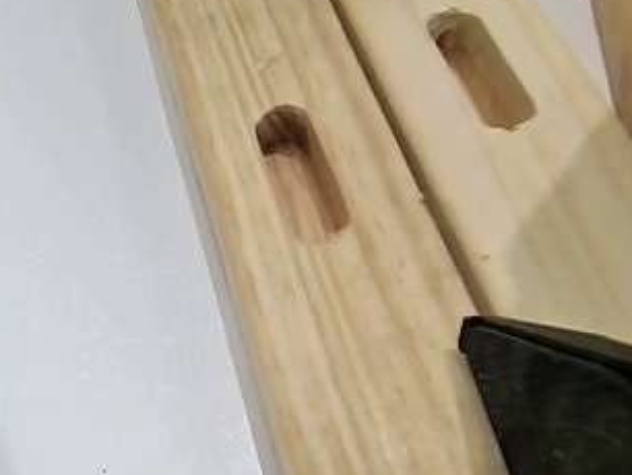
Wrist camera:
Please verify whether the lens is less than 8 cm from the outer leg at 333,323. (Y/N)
N

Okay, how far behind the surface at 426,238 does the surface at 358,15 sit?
around 2.7 cm

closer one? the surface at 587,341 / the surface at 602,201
the surface at 587,341

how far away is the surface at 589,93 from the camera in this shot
around 13.2 cm

